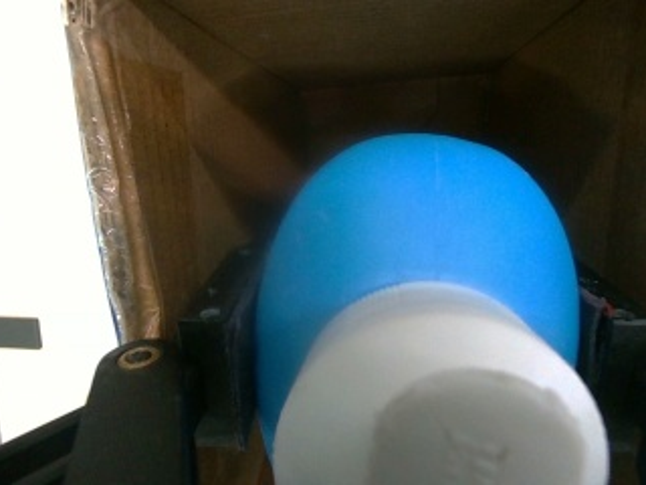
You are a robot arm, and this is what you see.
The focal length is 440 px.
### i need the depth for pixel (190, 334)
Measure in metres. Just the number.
0.070

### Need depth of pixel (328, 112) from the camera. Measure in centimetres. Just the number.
22.4

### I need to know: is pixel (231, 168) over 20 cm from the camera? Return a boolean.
false

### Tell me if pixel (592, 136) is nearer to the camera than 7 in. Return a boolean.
true

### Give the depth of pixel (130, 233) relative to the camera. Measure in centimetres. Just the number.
7.6

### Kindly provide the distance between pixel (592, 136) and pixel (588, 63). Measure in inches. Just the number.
0.7

